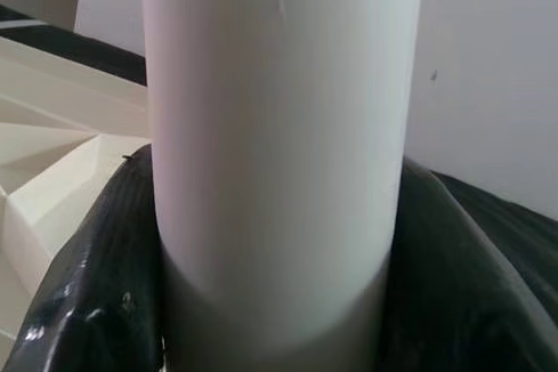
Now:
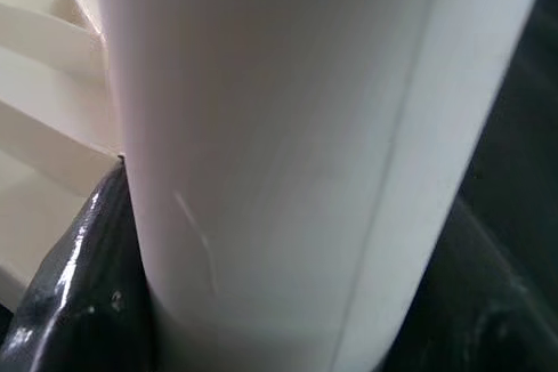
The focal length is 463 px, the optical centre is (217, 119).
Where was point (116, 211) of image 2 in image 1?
on the gripper
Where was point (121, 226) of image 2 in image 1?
on the gripper
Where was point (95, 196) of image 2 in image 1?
on the gripper
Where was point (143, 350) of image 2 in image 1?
on the gripper
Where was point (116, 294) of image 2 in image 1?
on the gripper
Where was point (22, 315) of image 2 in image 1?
on the gripper
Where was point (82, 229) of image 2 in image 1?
on the gripper
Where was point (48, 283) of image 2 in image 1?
on the gripper
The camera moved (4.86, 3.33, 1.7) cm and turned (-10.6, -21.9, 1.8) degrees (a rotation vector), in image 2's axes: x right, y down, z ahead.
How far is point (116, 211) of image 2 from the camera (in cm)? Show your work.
Match in image 1: it moves with the camera, so can't triangulate
Estimated depth: about 6.5 cm
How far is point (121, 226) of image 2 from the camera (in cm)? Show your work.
Match in image 1: it moves with the camera, so can't triangulate
Estimated depth: about 6.4 cm
